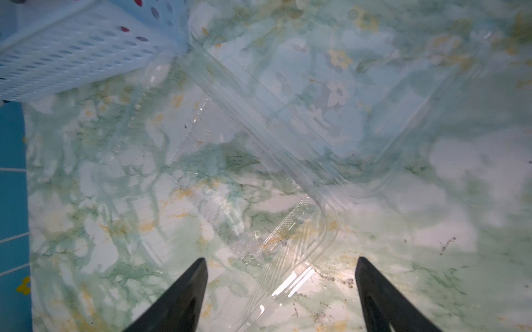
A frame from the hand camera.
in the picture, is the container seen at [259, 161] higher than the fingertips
Yes.
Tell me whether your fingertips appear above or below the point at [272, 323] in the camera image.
The fingertips appear above the point at [272, 323] in the camera image.
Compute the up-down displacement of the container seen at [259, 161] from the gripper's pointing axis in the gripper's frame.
In end-effector coordinates, the vertical delta from the gripper's pointing axis to the container seen at [259, 161] is 0.4 inches up.
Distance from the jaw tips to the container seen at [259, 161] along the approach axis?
The fingertips would draw even with the container seen at [259, 161] after a forward move of 3.7 inches.
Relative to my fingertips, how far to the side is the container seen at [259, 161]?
The sideways correction needed to align the end effector with the container seen at [259, 161] is 0.7 inches to the left.
